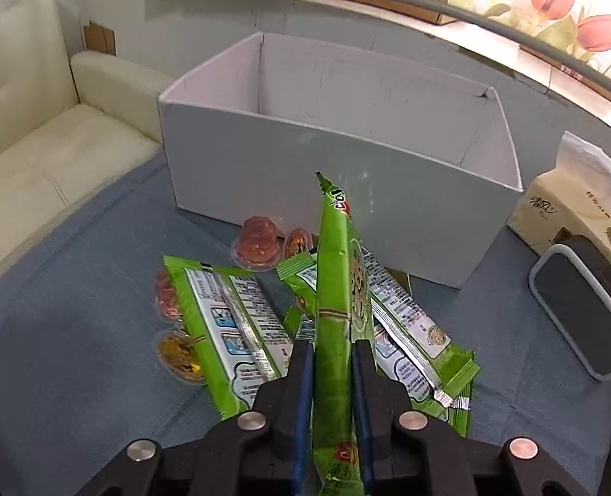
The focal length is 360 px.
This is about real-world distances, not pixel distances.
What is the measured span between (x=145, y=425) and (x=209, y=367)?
85mm

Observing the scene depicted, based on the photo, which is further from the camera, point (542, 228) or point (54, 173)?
point (54, 173)

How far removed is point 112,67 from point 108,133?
0.722 feet

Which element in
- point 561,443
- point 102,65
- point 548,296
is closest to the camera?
point 561,443

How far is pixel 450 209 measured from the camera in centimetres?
24.5

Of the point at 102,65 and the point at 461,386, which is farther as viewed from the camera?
the point at 102,65

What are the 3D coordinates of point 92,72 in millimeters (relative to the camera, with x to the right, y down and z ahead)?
(-690, -563, 906)

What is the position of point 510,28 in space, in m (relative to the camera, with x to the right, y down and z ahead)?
(0.262, -0.293, 0.350)

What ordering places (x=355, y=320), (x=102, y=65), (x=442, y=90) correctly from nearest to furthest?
(x=355, y=320) → (x=442, y=90) → (x=102, y=65)

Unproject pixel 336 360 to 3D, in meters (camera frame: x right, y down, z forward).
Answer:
(0.010, 0.037, 0.113)

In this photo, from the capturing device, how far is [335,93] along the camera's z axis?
1.343 feet

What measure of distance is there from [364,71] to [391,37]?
163 millimetres

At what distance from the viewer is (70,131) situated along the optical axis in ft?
2.88

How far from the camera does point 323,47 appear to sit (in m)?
0.37

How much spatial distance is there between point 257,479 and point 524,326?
0.30 m

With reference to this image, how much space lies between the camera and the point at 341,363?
0.367 ft

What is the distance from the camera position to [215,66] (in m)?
0.32

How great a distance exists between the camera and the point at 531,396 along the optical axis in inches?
9.23

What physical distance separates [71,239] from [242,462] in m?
0.33

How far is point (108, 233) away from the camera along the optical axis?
1.036 ft

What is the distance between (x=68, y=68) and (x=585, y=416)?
4.961 ft

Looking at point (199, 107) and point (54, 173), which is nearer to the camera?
point (199, 107)

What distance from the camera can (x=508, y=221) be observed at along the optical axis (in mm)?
357
